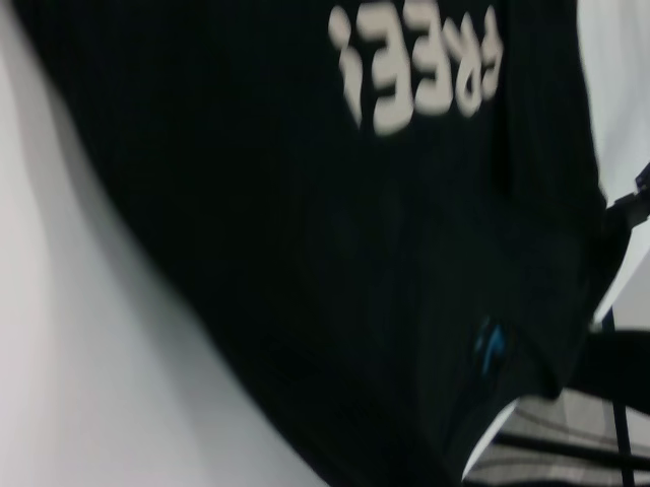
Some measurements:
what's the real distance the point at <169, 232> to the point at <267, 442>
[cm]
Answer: About 9.1 cm apart.
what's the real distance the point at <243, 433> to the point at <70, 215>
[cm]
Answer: About 10.0 cm apart.
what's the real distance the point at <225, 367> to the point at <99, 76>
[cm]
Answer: About 10.5 cm apart.
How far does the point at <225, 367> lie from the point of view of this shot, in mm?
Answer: Around 220 mm.
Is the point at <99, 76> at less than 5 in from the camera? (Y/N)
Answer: N
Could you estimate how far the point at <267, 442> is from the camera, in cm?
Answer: It's 23.4 cm away.
